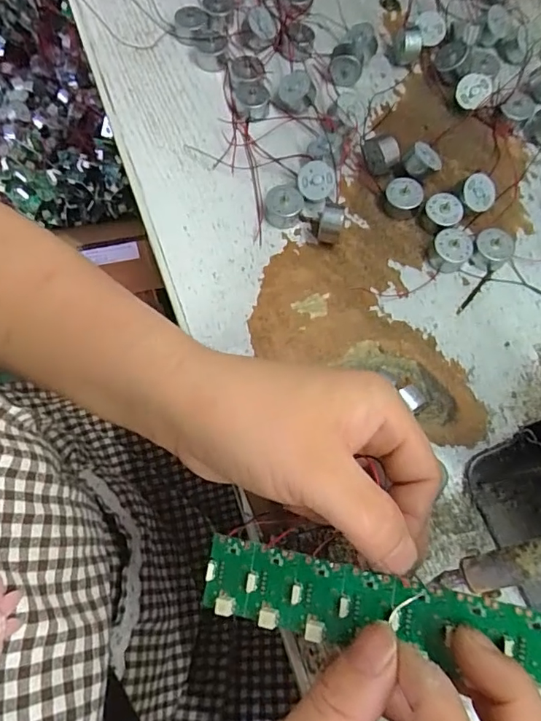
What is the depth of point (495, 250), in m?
0.292
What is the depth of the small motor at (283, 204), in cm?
30.5
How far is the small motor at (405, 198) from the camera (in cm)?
31.0
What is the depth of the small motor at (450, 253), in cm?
29.8
